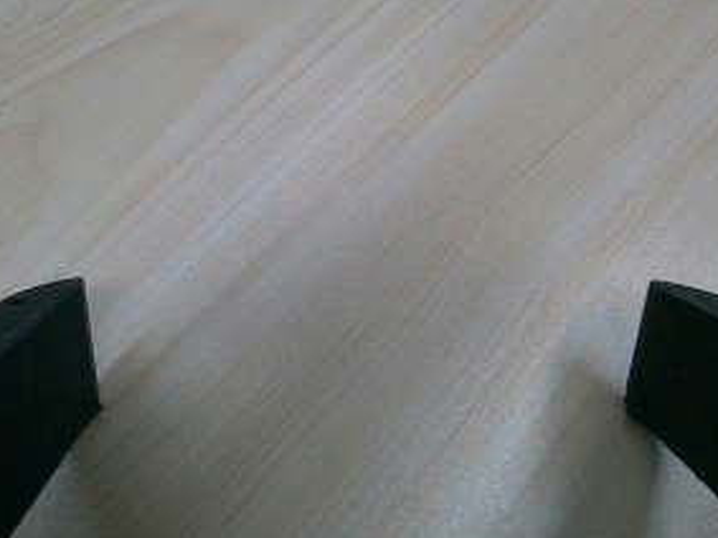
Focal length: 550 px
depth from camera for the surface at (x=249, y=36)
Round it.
14 cm

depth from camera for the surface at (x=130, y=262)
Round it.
11 cm

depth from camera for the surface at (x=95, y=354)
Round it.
10 cm

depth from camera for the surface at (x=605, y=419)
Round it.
10 cm

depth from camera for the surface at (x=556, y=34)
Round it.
14 cm

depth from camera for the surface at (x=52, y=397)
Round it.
7 cm

